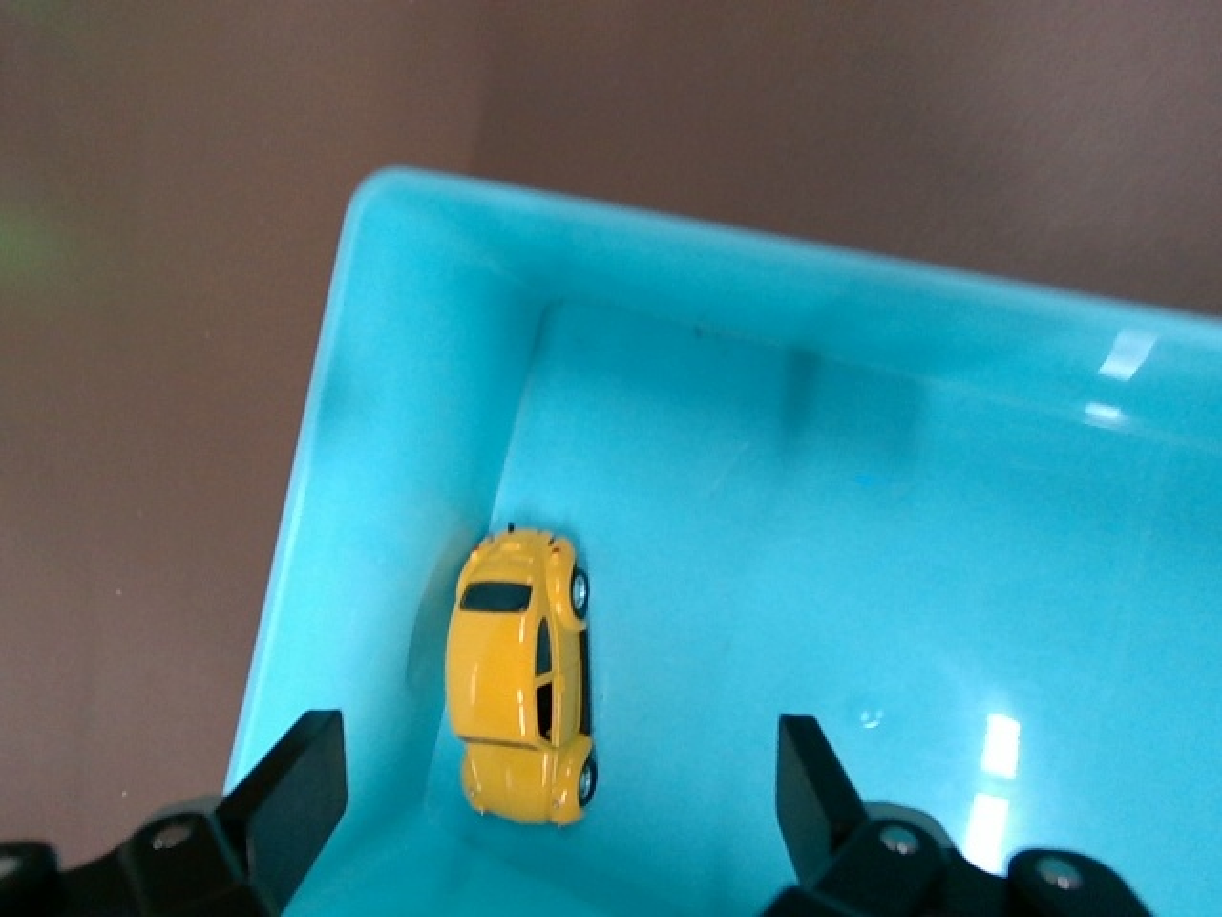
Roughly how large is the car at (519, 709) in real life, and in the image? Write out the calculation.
True span ≈ 10.5 cm
Opposite edges: (508, 526), (526, 821)
Apparent span = √((526 - 508)² + (821 - 526)²) = 296 px
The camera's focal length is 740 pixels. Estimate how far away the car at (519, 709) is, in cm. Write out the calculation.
Distance from the camera = focal length · true span / apparent span = 740 · 10.5 / 296 = 26.2 cm
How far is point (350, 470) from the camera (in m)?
0.22
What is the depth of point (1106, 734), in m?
0.22
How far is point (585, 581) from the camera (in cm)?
27.4
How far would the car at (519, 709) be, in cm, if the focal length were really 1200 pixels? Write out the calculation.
Distance from the camera = focal length · true span / apparent span = 1200 · 10.5 / 296 = 42.6 cm
